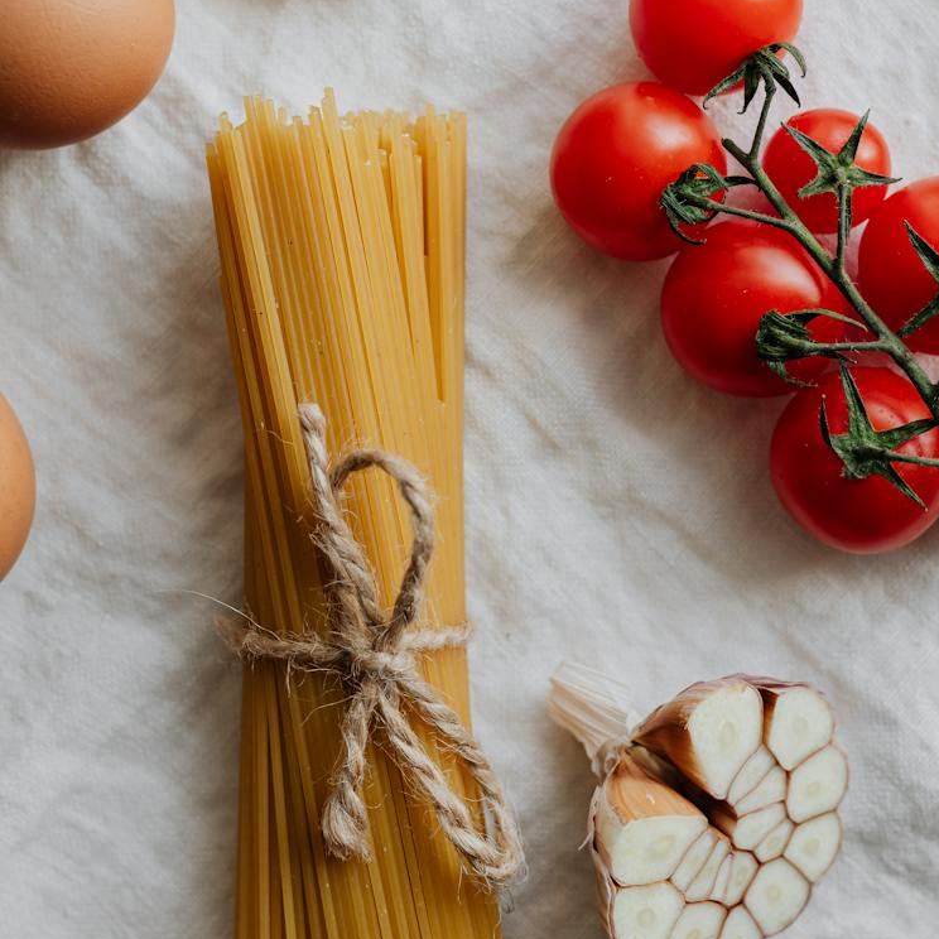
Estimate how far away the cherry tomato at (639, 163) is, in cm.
52.7
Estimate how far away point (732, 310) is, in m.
0.53
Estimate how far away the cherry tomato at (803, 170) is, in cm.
53.3
